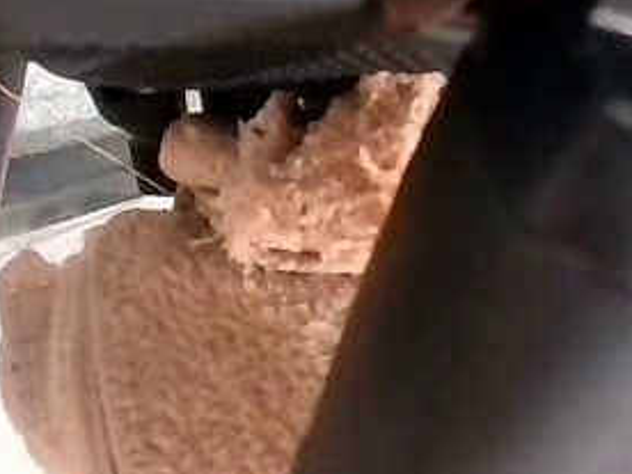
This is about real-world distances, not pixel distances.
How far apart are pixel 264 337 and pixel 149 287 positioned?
24 millimetres

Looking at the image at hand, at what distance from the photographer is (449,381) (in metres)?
0.061

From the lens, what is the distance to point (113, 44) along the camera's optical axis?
7.0 cm

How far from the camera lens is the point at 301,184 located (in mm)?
102

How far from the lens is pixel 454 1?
0.063 meters

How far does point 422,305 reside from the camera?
6.4cm

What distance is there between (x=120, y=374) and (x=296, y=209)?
4.3 cm

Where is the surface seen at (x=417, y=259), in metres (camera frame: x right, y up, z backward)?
(0.009, -0.002, -0.065)

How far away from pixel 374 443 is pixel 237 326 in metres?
0.044

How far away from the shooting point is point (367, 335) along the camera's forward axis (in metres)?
0.071

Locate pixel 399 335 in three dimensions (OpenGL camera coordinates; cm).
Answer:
(0.8, -0.9, -6.6)

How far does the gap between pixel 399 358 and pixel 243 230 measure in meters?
0.047

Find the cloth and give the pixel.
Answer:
(179, 413)

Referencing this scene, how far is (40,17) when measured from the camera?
61mm

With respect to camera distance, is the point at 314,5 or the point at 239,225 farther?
the point at 239,225

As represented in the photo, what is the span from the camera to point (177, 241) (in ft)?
0.377

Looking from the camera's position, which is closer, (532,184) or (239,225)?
(532,184)
